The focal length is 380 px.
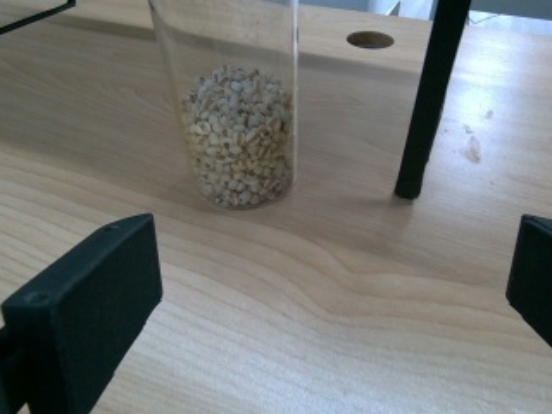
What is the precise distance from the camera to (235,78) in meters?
0.164

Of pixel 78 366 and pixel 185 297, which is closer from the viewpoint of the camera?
pixel 78 366

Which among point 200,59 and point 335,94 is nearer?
point 200,59

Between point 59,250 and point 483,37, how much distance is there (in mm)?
435

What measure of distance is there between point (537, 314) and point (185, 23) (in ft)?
0.497

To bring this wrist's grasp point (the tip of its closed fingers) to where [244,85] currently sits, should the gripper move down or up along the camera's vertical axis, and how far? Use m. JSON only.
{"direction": "up", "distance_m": 0.060}

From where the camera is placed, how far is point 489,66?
33.8 cm

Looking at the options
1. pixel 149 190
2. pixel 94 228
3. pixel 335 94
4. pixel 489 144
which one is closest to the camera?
pixel 94 228

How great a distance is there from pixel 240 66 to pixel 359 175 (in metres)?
0.107

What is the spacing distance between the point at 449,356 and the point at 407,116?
0.613ft

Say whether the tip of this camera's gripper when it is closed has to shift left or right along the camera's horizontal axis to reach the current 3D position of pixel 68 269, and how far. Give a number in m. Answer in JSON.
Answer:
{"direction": "left", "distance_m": 0.053}

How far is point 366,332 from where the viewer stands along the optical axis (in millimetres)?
161

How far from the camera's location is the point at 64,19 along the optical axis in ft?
1.499

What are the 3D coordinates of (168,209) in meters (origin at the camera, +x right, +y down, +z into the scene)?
(-0.061, 0.001, 0.220)

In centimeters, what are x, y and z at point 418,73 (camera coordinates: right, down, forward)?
(12.9, -12.1, 33.1)

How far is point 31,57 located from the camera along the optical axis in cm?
38.0

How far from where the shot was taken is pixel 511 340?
0.504 feet

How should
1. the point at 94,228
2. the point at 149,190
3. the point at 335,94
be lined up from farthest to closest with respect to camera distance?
1. the point at 335,94
2. the point at 149,190
3. the point at 94,228

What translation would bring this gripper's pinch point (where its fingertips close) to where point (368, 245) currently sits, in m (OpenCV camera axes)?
(0.032, 0.014, 0.082)

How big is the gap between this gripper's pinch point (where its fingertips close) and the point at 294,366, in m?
0.071

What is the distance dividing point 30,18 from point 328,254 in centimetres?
48.5

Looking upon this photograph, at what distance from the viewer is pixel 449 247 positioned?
7.49 inches

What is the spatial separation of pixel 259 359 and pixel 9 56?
40.3cm

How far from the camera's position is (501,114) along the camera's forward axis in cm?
27.9

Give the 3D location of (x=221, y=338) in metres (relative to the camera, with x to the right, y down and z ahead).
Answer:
(-0.023, 0.056, 0.162)

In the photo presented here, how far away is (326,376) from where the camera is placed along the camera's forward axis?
14.8 cm

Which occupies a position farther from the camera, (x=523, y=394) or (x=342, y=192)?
(x=342, y=192)
